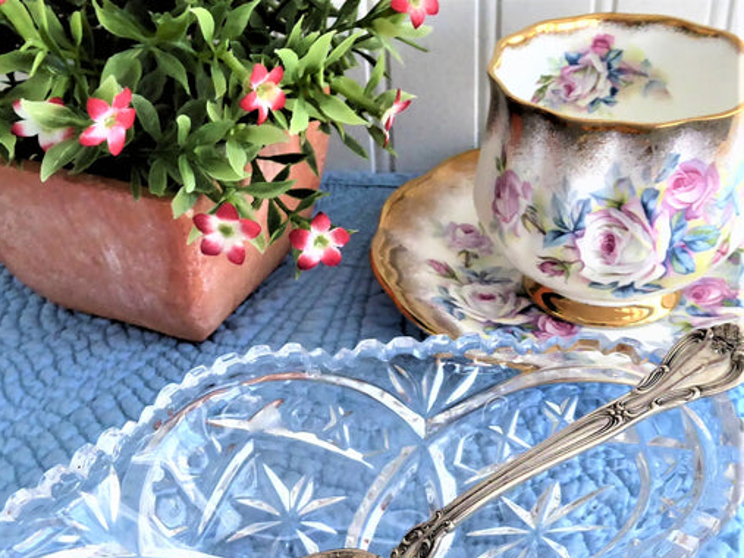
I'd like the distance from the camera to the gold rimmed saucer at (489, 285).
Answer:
41.2 cm
